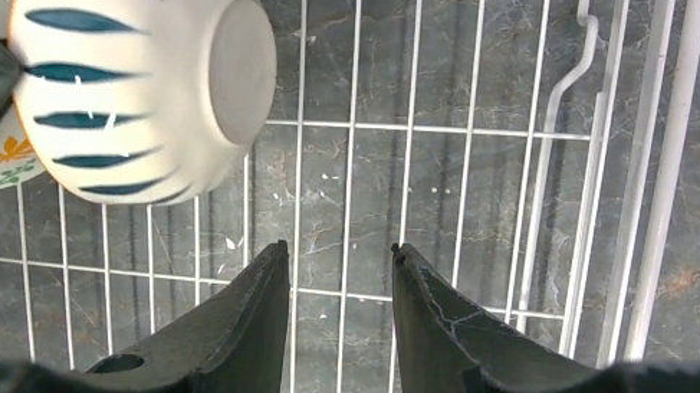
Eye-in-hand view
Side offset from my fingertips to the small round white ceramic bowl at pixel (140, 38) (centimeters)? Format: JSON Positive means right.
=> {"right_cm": -6.1}
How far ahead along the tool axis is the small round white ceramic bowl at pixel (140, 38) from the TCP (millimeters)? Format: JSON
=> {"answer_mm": 65}
